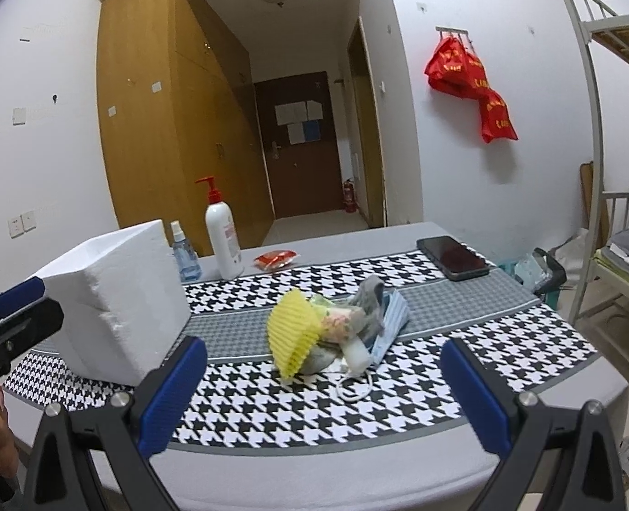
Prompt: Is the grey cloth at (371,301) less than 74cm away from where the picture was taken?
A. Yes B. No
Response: A

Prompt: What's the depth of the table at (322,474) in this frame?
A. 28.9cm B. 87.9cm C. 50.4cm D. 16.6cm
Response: D

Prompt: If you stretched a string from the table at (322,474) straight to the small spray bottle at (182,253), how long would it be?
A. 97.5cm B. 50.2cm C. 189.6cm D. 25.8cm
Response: B

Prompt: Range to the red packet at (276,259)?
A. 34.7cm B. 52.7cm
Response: B

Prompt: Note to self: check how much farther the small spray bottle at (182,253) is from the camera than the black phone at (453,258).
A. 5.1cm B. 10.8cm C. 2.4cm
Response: B

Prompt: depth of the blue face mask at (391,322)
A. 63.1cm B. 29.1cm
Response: B

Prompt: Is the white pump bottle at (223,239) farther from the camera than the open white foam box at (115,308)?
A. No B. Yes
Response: B

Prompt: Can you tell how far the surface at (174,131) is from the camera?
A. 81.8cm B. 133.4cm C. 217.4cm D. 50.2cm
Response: B

